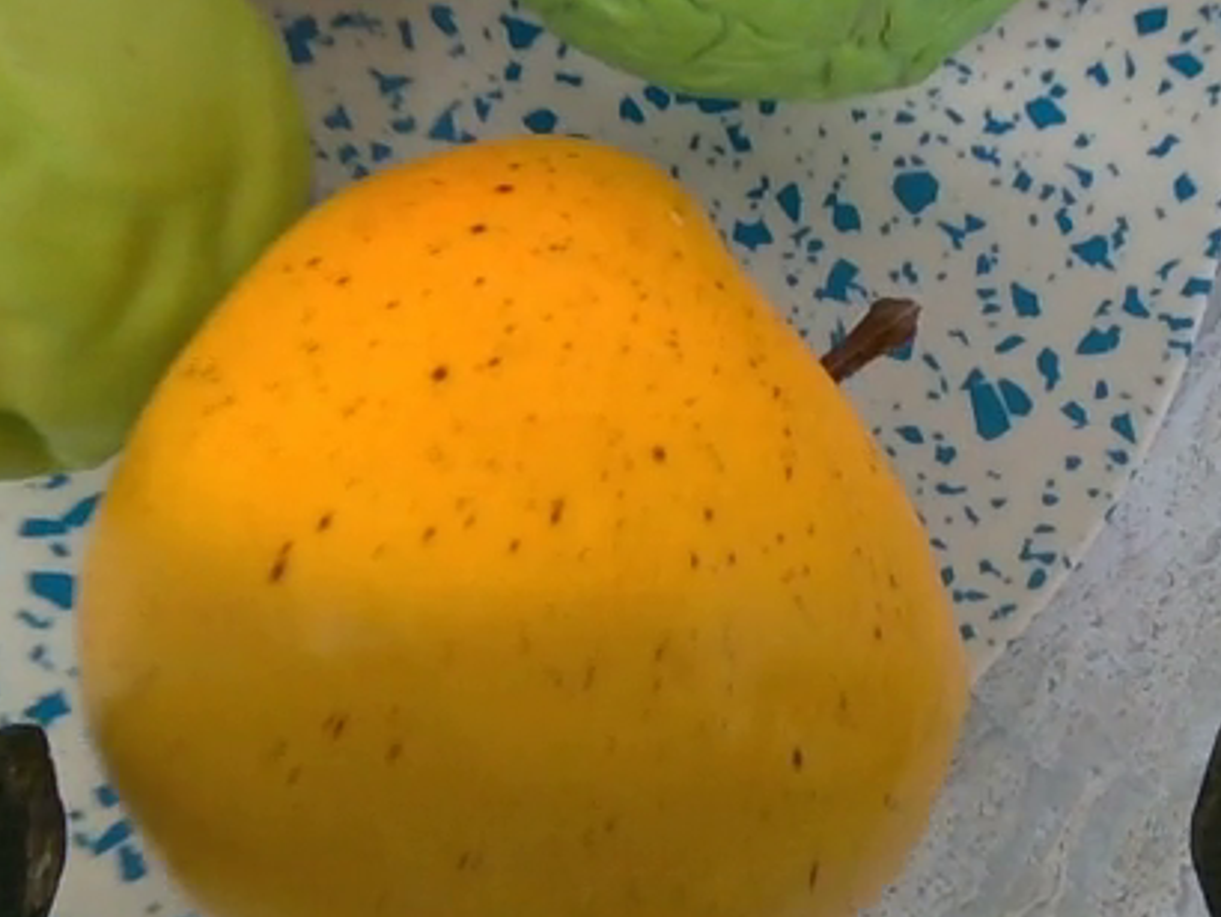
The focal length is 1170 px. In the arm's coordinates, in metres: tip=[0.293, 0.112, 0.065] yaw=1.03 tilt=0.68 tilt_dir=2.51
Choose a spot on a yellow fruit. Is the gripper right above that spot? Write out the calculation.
Yellow fruit: pixel (522, 602)
Going straight down, the gripper lands at: (631, 787)
Gap right in the image ≈ -0.009 m
Gap up in the image ≈ 0.015 m
Image right, in the arm's axes = (cos(yaw), sin(yaw)) = (cos(1.03), sin(1.03)) = (0.515, 0.857)
Image up, in the arm's axes = (-sin(yaw), cos(yaw)) = (-0.857, 0.515)
Move = gap right × image right + gap up × image up = -0.009 × (0.515, 0.857) + 0.015 × (-0.857, 0.515) = (-0.017, 0.000) m
Target = tip + move = (0.293, 0.112) + (-0.017, 0.000) = (0.276, 0.112) m
Distance to move = √((-0.017)² + 0.000²) = 0.017 m
Lined up (within 0.02 m)? 0.017 < 0.02, so yes
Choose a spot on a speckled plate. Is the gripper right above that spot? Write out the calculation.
Speckled plate: pixel (1043, 212)
Going straight down, the gripper lands at: (631, 787)
Gap right in the image ≈ 0.062 m
Gap up in the image ≈ 0.070 m
Image right, in the arm's axes = (cos(yaw), sin(yaw)) = (cos(1.03), sin(1.03)) = (0.515, 0.857)
Image up, in the arm's axes = (-sin(yaw), cos(yaw)) = (-0.857, 0.515)
Move = gap right × image right + gap up × image up = 0.062 × (0.515, 0.857) + 0.070 × (-0.857, 0.515) = (-0.028, 0.089) m
Target = tip + move = (0.293, 0.112) + (-0.028, 0.089) = (0.265, 0.201) m
Distance to move = √((-0.028)² + 0.089²) = 0.093 m
Lined up (within 0.02 m)? 0.093 ≥ 0.02, so no
